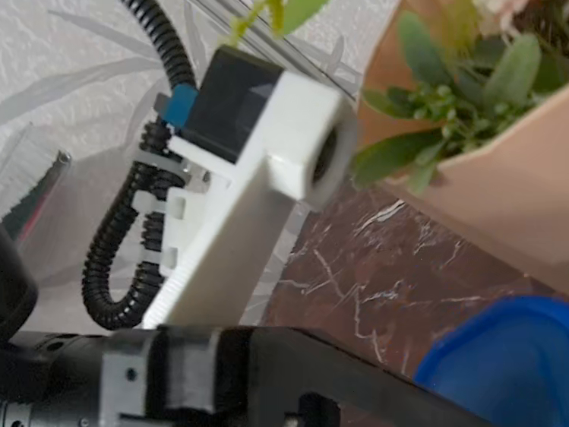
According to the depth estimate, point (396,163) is 21 cm from the camera.
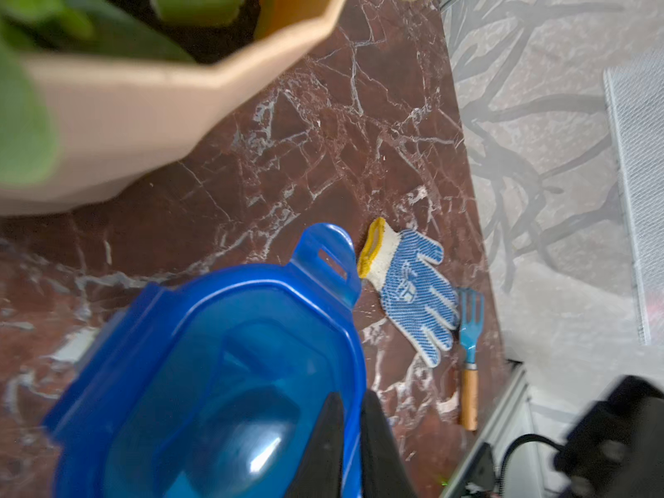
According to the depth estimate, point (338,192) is 30 cm from the camera.
